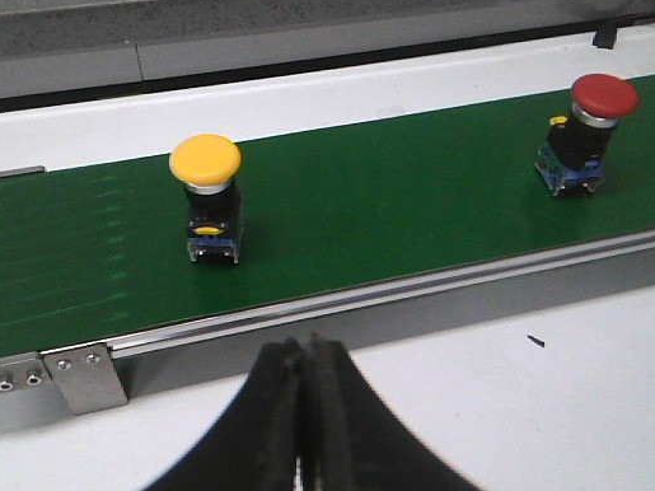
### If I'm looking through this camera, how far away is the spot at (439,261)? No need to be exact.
Approximately 0.39 m.

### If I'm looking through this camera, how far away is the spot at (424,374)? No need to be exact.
Approximately 0.41 m.

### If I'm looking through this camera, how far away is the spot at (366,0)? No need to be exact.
Approximately 0.59 m.

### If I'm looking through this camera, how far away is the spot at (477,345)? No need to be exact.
Approximately 0.43 m.

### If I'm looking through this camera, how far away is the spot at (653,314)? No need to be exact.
Approximately 0.45 m.

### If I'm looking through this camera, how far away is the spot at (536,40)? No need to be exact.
Approximately 0.68 m.

